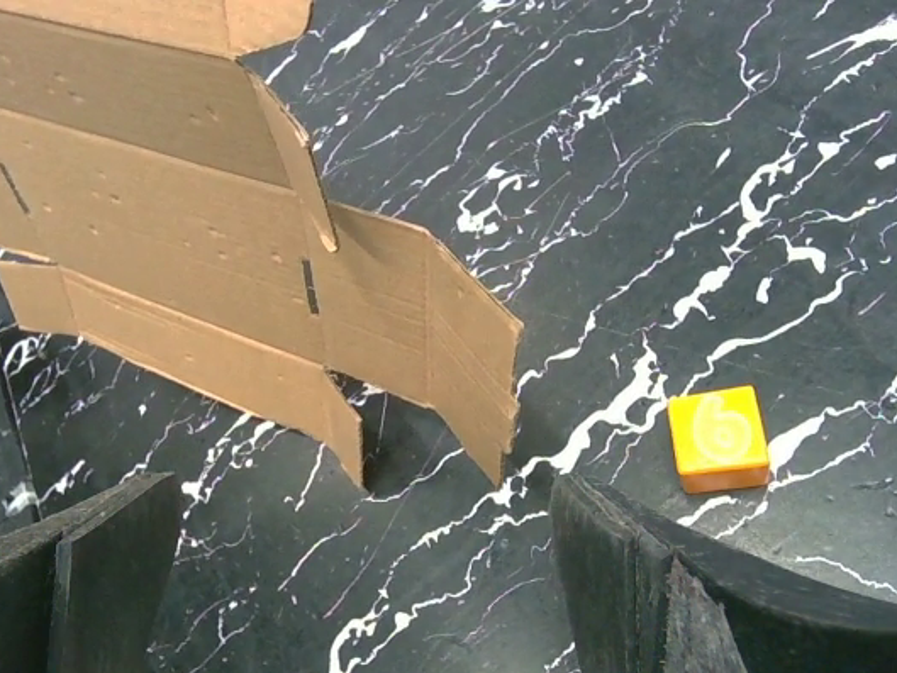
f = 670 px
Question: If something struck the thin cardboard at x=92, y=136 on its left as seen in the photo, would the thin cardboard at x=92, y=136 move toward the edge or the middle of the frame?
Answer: The middle.

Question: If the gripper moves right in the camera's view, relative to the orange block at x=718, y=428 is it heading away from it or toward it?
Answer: Toward it.

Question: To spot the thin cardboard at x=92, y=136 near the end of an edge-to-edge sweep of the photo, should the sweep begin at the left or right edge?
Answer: Right.

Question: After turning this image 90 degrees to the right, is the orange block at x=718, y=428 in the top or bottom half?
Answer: Bottom.

